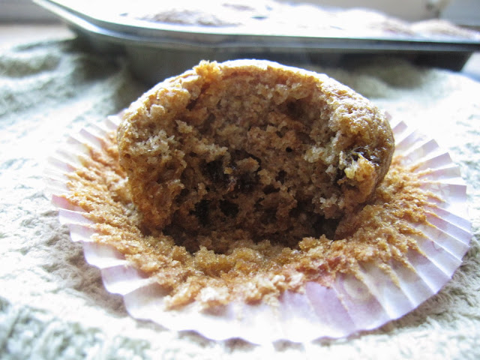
the bitten muffin at (250, 154) actual length: 7.6 centimeters
line length the pleated paper liner at (292, 307) to the bitten muffin at (250, 154): 4.8 centimeters
